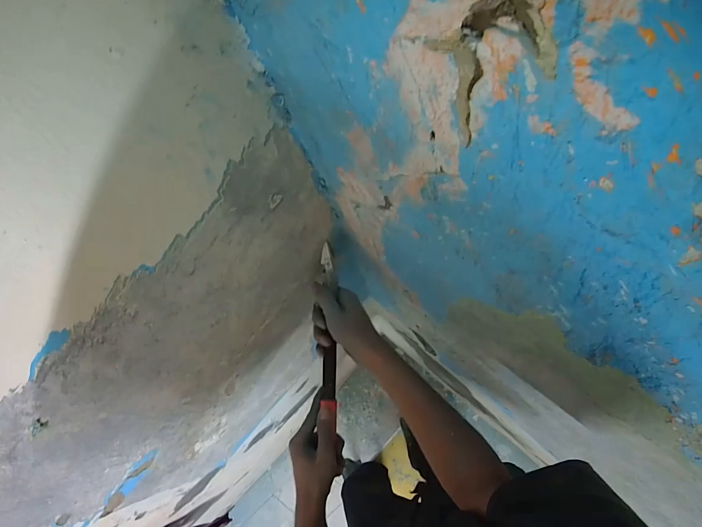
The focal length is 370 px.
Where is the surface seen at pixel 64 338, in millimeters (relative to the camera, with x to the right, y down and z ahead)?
(-186, 45, 187)

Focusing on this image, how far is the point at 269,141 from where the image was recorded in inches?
10.56

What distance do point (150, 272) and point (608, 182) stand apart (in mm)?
270

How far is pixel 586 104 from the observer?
0.299 ft

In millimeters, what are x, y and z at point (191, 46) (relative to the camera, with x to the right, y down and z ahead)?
(-76, -118, 160)

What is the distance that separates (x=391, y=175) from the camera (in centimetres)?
24.9

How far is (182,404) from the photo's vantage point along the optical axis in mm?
406

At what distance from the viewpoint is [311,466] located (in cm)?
42.8

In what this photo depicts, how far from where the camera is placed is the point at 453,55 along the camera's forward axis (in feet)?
0.39

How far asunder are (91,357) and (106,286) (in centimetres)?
6.6

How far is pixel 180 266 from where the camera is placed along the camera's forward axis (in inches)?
10.35

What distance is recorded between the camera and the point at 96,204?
16.4 centimetres

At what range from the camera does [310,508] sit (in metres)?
0.41

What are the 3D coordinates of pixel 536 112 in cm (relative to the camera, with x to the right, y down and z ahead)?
(6.7, -5.3, 11.1)

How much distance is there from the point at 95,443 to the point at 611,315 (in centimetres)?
44.6
